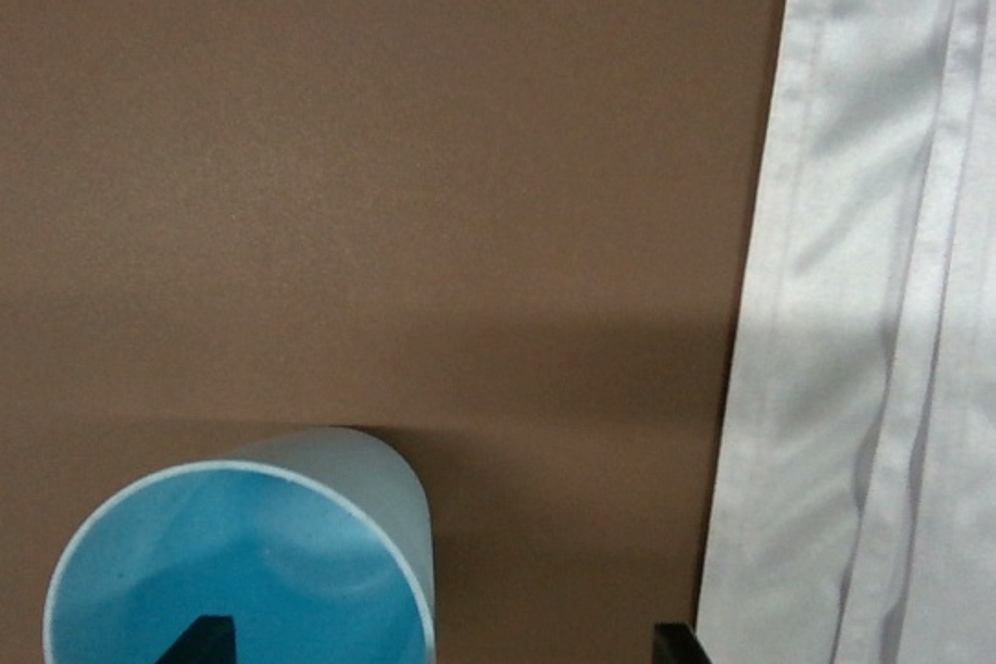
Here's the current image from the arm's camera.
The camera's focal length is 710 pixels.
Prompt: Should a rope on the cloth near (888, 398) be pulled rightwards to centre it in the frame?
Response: no

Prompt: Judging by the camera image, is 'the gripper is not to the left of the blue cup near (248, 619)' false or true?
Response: true

